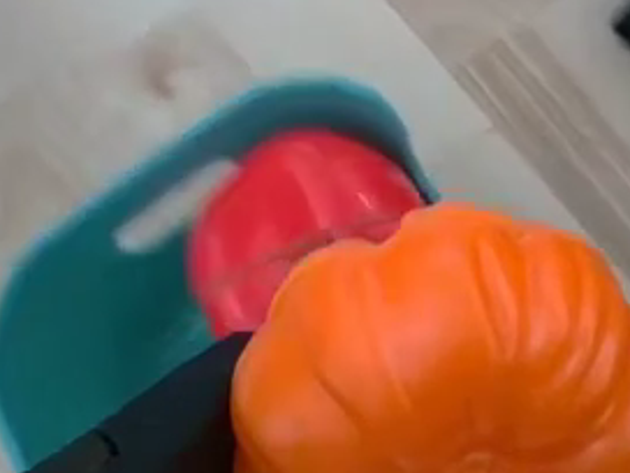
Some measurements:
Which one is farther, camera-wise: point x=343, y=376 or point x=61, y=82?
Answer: Point x=61, y=82
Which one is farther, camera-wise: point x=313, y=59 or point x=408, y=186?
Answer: Point x=313, y=59
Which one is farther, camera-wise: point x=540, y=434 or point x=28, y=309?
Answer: Point x=28, y=309
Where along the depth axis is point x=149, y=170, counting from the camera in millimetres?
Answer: 164 millimeters
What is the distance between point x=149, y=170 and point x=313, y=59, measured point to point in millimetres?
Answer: 86 millimeters
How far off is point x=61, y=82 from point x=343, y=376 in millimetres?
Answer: 210 millimeters
